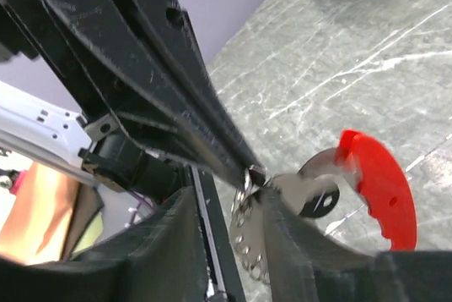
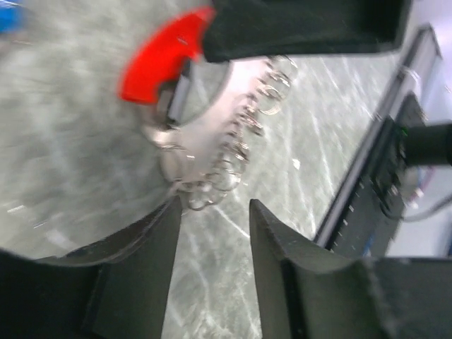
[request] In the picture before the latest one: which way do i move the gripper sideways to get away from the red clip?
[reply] left
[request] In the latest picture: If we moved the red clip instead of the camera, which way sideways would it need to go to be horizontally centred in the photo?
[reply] right
